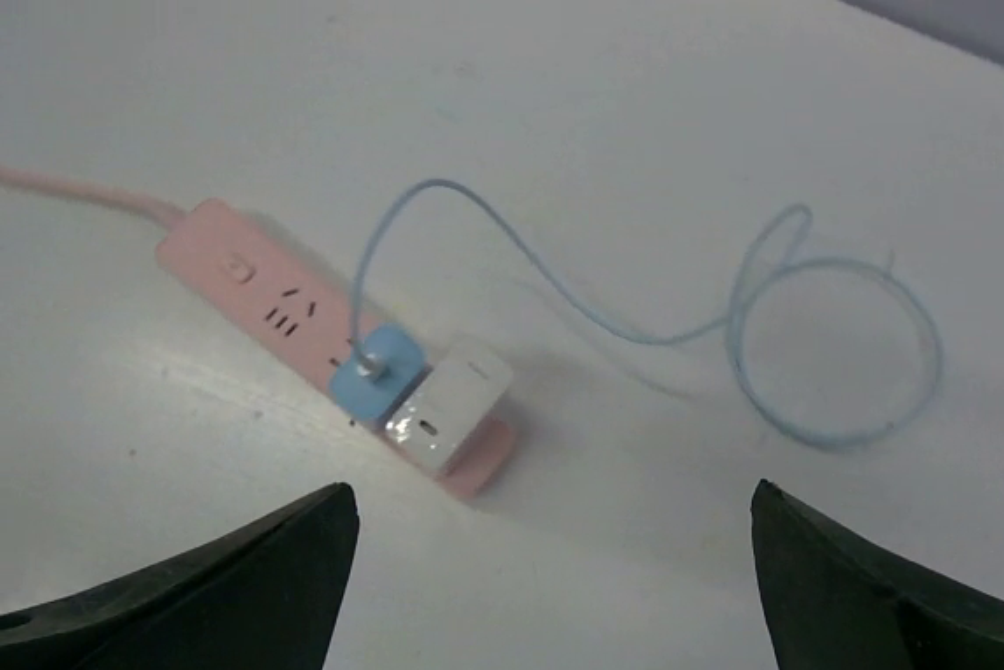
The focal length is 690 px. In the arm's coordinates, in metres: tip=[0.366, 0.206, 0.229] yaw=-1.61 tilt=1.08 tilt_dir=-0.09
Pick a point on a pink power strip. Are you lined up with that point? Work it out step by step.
Pink power strip: pixel (216, 249)
Going straight down, the gripper lands at: (525, 533)
Offset right in the picture ≈ -0.159 m
Offset up in the picture ≈ 0.137 m
Picture right, in the arm's axes = (cos(yaw), sin(yaw)) = (cos(-1.61), sin(-1.61)) = (-0.039, -0.999)
Picture up, in the arm's axes = (-sin(yaw), cos(yaw)) = (0.999, -0.039)
Move = offset right × picture right + offset up × picture up = -0.159 × (-0.039, -0.999) + 0.137 × (0.999, -0.039) = (0.143, 0.153) m
New position = tip + move = (0.366, 0.206) + (0.143, 0.153) = (0.509, 0.359) m
Length of the move = √(0.143² + 0.153²) = 0.209 m
Lined up (within 0.02 m)? 0.209 ≥ 0.02, so no
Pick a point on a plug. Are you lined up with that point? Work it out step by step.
Plug: pixel (433, 428)
Going straight down, the gripper lands at: (525, 533)
Offset right in the picture ≈ -0.042 m
Offset up in the picture ≈ 0.039 m
Picture right, in the arm's axes = (cos(yaw), sin(yaw)) = (cos(-1.61), sin(-1.61)) = (-0.039, -0.999)
Picture up, in the arm's axes = (-sin(yaw), cos(yaw)) = (0.999, -0.039)
Move = offset right × picture right + offset up × picture up = -0.042 × (-0.039, -0.999) + 0.039 × (0.999, -0.039) = (0.041, 0.040) m
New position = tip + move = (0.366, 0.206) + (0.041, 0.040) = (0.407, 0.246) m
Length of the move = √(0.041² + 0.040²) = 0.057 m
Lined up (within 0.02 m)? 0.057 ≥ 0.02, so no
